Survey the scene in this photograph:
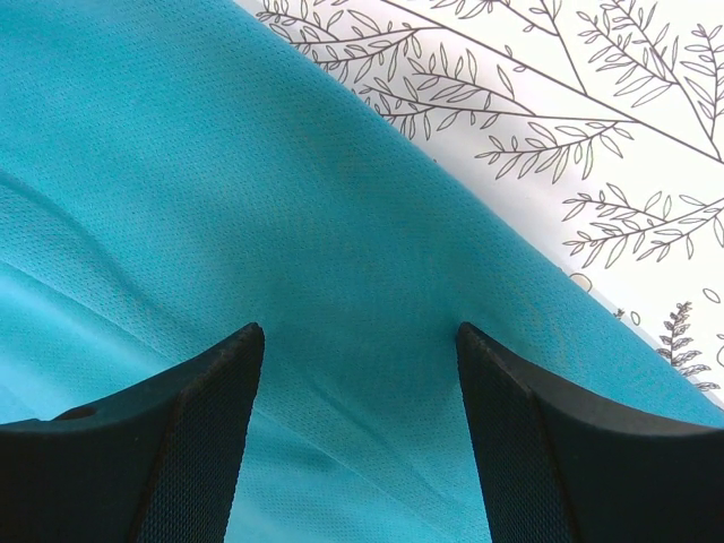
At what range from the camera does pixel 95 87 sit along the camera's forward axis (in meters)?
0.14

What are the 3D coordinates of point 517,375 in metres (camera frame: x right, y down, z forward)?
(0.034, 0.022, 0.097)

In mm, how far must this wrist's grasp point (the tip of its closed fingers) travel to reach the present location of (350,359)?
13

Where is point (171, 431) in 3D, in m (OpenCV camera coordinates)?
(-0.034, 0.028, 0.079)

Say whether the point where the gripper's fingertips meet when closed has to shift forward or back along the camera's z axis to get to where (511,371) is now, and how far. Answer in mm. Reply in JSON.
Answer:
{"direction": "back", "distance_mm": 49}

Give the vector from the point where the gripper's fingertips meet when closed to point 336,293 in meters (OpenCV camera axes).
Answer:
(-0.007, -0.013, 0.002)

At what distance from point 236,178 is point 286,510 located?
0.463 ft

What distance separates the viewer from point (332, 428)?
0.544 ft

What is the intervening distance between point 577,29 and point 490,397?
0.10 meters

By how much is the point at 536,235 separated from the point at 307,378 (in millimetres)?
93

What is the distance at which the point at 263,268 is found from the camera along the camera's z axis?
0.15m

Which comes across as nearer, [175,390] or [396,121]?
[175,390]

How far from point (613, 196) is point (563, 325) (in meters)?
0.04

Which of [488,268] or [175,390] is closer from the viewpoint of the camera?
[175,390]

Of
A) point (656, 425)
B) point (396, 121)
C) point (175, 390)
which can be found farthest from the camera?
point (396, 121)

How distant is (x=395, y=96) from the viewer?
132mm

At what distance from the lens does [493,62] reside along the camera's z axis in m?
0.12

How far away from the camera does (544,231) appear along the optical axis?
0.14 m

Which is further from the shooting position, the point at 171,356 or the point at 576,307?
the point at 171,356

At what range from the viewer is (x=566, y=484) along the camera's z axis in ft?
0.23

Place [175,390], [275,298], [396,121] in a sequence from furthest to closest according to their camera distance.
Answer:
[275,298], [396,121], [175,390]

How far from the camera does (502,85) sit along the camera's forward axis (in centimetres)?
12.7

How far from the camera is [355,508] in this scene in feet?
0.60

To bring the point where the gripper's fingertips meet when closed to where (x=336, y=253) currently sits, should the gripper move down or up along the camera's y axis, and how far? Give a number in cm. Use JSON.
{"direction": "up", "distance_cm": 2.6}

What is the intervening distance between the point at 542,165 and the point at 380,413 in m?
0.10

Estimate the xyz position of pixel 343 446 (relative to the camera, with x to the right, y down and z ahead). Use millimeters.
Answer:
(-7, 64, 167)

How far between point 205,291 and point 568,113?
13.0cm
